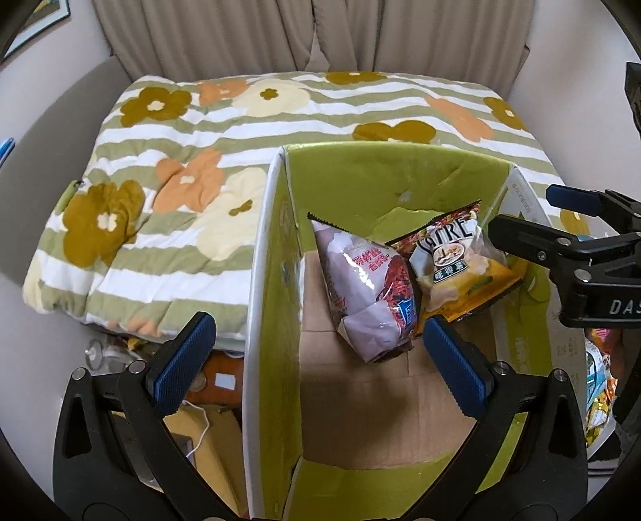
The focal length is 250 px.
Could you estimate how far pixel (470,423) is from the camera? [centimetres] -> 17.8 cm.
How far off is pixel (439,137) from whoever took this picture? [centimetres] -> I'd say 62.7 cm.
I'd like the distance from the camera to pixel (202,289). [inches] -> I'd estimate 18.0 in.
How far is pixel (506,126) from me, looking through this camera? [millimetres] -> That's 761 mm.
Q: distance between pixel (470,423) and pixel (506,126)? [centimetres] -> Close to 113.5 cm.
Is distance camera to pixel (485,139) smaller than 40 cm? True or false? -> false
